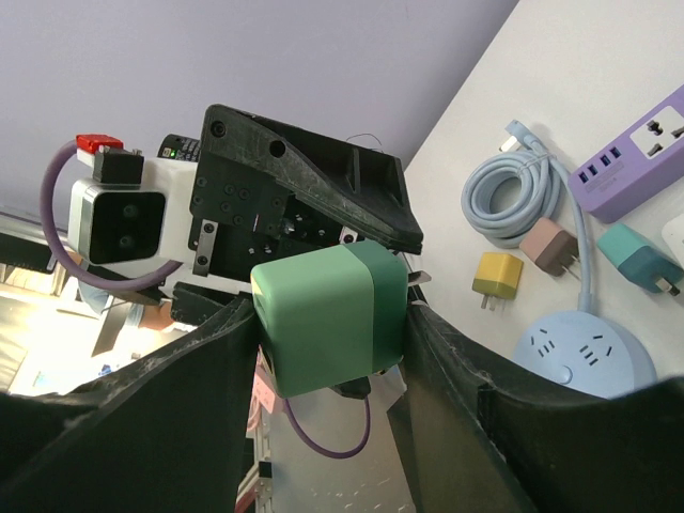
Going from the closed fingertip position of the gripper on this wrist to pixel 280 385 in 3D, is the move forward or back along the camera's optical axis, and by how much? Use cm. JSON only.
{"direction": "back", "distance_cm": 2.3}

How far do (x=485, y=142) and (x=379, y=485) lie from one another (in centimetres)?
46.5

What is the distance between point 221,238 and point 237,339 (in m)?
0.149

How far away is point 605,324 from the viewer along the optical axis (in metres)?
0.319

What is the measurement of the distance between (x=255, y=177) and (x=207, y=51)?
494mm

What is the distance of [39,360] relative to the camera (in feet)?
8.859

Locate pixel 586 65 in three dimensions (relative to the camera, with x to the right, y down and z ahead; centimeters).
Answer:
(26.7, -20.2, 44.8)

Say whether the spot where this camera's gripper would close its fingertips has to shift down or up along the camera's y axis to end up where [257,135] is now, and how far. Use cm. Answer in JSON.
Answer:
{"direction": "up", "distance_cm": 7.3}

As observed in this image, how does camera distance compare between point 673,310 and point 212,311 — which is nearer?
point 212,311

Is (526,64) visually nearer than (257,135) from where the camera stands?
No

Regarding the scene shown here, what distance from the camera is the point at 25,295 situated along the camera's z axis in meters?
2.812

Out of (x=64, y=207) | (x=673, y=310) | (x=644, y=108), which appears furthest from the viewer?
(x=64, y=207)

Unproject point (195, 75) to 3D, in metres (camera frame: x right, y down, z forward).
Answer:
(-0.219, -0.270, 0.633)

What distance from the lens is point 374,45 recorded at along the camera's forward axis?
0.646 m

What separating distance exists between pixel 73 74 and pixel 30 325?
2.819 m

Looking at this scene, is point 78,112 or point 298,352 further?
point 78,112

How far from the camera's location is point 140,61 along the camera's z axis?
2.000ft

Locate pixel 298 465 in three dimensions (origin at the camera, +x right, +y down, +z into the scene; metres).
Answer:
(-0.071, 0.372, 0.730)

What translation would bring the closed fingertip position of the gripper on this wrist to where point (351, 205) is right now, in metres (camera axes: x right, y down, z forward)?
(0.007, -0.038, 0.018)

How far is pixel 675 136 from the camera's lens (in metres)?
0.318

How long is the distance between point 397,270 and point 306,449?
0.692 m

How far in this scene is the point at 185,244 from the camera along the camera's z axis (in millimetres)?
241

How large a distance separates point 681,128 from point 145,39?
0.638 meters

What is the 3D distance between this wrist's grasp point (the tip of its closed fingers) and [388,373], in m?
0.472

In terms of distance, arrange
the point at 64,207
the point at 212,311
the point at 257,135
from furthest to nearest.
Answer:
the point at 64,207 → the point at 212,311 → the point at 257,135

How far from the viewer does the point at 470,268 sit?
20.09 inches

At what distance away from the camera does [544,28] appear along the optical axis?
0.525 metres
